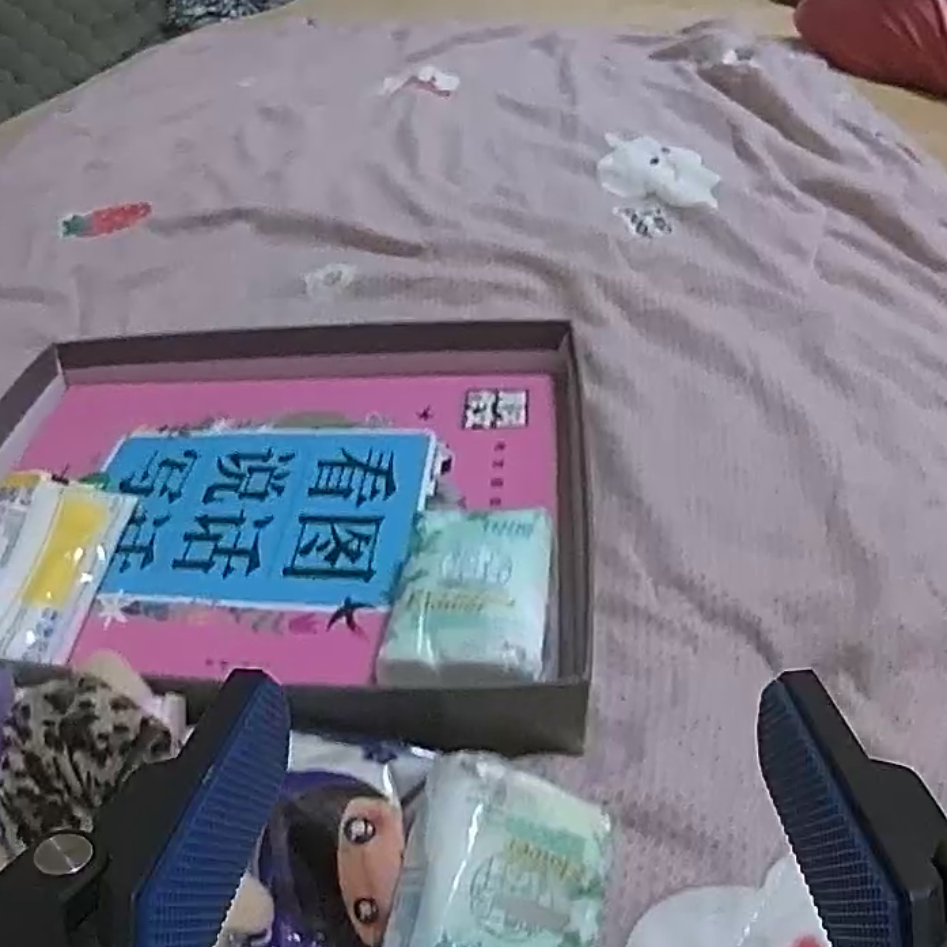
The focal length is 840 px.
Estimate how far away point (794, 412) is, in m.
0.396
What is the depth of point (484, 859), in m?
0.204
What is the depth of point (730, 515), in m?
0.351
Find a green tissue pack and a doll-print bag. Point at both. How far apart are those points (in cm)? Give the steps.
Green tissue pack: at (472, 595), depth ≈ 27.7 cm
Doll-print bag: at (329, 858), depth ≈ 21.3 cm
Gap in the image plane ≈ 7.6 cm
Depth gap = 27.7 − 21.3 = 6.4 cm
Distance = √(gap in the image plane² + depth gap²) = √(7.6² + 6.4²) = 9.9 cm
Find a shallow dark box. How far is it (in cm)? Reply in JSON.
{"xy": [580, 484], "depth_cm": 33.7}
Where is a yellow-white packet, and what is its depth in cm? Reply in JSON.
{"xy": [44, 559], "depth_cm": 31.4}
